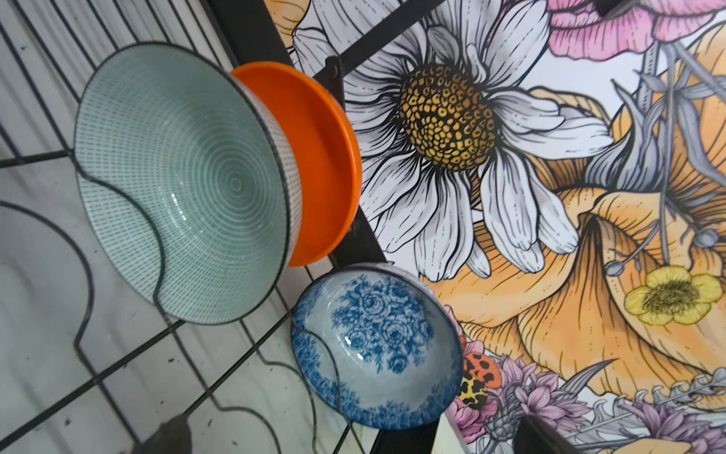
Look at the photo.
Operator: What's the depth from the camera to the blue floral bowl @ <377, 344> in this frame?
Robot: 26 cm
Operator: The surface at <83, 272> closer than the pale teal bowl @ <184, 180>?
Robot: Yes
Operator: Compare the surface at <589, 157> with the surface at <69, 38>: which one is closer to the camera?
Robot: The surface at <69, 38>
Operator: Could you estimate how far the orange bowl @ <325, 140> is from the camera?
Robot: 19 cm
